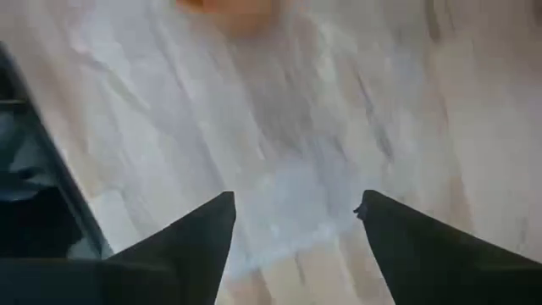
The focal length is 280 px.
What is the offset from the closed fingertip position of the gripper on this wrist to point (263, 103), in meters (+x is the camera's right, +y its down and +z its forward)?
(-0.017, -0.064, 0.140)

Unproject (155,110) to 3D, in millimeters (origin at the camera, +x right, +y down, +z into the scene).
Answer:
(-107, -40, 252)

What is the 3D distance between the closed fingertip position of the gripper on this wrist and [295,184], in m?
0.157

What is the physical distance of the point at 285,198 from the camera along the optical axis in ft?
0.881

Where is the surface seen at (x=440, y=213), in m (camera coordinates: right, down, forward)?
(0.167, 0.059, 0.269)

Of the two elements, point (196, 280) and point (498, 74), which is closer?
point (196, 280)

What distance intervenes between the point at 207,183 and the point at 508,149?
286 mm

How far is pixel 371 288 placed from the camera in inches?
11.36

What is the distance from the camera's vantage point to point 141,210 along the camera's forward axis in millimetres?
274

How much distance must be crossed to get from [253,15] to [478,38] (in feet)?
0.641

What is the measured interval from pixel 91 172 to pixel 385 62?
0.965ft

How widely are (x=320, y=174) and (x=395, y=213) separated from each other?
0.592 ft

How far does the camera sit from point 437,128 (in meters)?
0.251

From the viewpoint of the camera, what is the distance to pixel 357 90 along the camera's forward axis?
0.805 ft

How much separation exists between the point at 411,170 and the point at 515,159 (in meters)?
0.098

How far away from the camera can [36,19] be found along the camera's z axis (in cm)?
23.6

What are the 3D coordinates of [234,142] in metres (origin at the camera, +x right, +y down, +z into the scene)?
(-0.035, -0.010, 0.258)

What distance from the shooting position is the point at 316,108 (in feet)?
0.819

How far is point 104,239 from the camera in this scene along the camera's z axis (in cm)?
28.1

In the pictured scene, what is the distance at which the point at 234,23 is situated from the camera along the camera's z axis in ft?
0.771

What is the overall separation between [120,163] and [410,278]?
26.4 cm

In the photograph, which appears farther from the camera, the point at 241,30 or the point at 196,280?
the point at 241,30

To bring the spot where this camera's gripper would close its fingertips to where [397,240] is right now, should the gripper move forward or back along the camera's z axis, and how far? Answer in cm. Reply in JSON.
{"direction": "back", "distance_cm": 2.9}

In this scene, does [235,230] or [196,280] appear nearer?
[196,280]

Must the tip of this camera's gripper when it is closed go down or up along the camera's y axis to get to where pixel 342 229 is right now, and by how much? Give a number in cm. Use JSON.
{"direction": "down", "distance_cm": 5.7}
